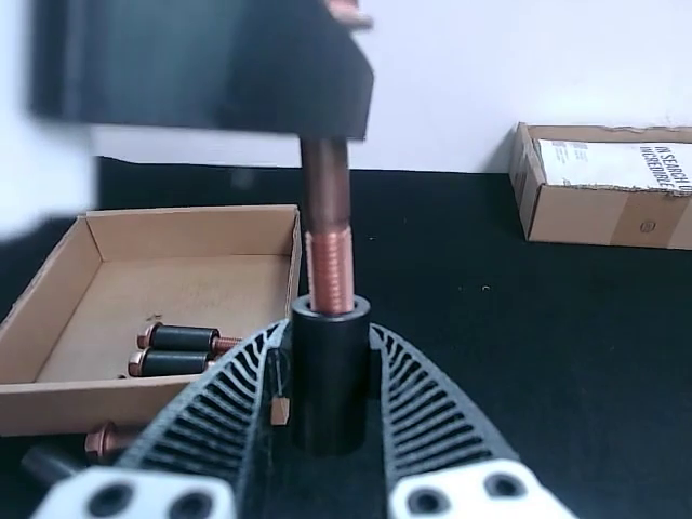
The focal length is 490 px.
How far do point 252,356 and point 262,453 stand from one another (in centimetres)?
2.6

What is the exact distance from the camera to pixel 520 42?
15.77 inches

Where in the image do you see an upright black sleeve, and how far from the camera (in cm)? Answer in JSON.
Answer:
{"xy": [330, 373], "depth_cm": 12.0}

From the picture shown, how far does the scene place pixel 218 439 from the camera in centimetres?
8.9

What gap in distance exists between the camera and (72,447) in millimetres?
258

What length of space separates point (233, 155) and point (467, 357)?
1.042 ft

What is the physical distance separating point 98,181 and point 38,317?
0.22 meters

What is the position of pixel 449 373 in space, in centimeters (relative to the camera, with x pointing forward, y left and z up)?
(28.7, -5.4, -6.7)

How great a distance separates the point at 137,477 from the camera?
0.247ft

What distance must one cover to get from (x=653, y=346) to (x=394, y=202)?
0.745 feet

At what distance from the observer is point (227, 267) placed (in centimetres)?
36.8

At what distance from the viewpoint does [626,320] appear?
316 mm

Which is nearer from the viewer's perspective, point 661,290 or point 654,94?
point 661,290

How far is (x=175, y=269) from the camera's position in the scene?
0.37m

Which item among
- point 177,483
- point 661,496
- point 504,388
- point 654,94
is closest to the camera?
point 177,483

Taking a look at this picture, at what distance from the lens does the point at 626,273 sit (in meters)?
0.35

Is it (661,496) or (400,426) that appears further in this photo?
(661,496)

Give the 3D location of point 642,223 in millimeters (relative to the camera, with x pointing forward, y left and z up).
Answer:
(360, -209, 27)
